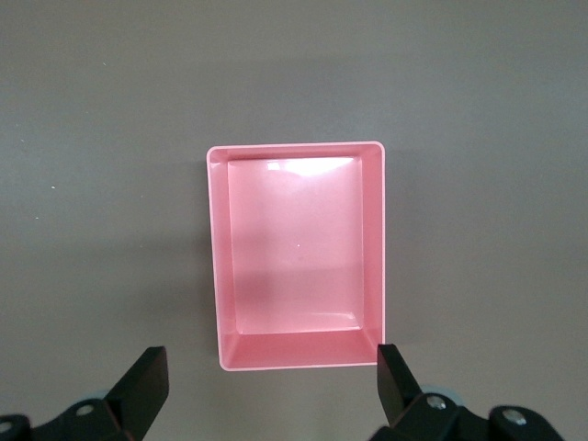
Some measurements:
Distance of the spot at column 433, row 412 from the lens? 0.099 m
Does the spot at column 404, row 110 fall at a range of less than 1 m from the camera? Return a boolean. True
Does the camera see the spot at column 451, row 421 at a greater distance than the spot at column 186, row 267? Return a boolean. False
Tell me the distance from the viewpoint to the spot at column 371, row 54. 0.556 m
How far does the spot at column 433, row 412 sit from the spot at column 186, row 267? 0.542 m
